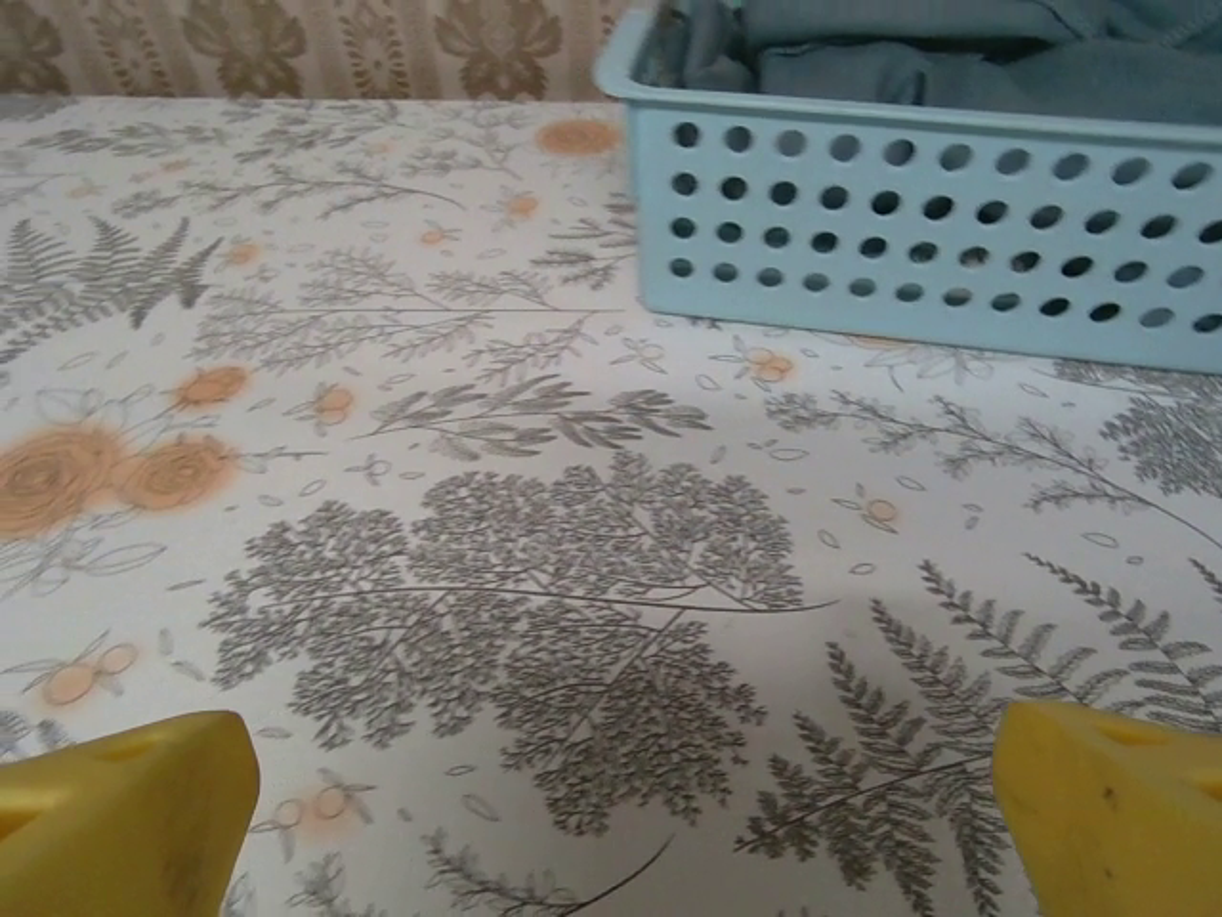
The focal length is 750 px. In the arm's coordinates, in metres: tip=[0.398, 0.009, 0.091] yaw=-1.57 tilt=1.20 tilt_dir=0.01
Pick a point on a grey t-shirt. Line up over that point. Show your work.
Grey t-shirt: pixel (970, 79)
Where the gripper would land: (632, 896)
Error right in the picture: about 0.123 m
Error up in the picture: about 0.232 m
Picture right, in the arm's axes = (cos(yaw), sin(yaw)) = (cos(-1.57), sin(-1.57)) = (0.001, -1.000)
Picture up, in the arm's axes = (-sin(yaw), cos(yaw)) = (1.000, 0.001)
Move = error right * picture right + error up * picture up = 0.123 * (0.001, -1.000) + 0.232 * (1.000, 0.001) = (0.232, -0.123) m
Target = tip + move = (0.398, 0.009) + (0.232, -0.123) = (0.630, -0.114) m
Distance to move = sqrt(0.232^2 + (-0.123)^2) = 0.263 m
Lined up before the move (within 0.02 m)? 0.263 >= 0.02, so no
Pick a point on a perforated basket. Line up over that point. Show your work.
Perforated basket: pixel (917, 230)
Where the gripper would land: (632, 896)
Error right in the picture: about 0.087 m
Error up in the picture: about 0.157 m
Picture right, in the arm's axes = (cos(yaw), sin(yaw)) = (cos(-1.57), sin(-1.57)) = (0.001, -1.000)
Picture up, in the arm's axes = (-sin(yaw), cos(yaw)) = (1.000, 0.001)
Move = error right * picture right + error up * picture up = 0.087 * (0.001, -1.000) + 0.157 * (1.000, 0.001) = (0.157, -0.087) m
Target = tip + move = (0.398, 0.009) + (0.157, -0.087) = (0.555, -0.078) m
Distance to move = sqrt(0.157^2 + (-0.087)^2) = 0.179 m
Lined up before the move (within 0.02 m)? 0.179 >= 0.02, so no
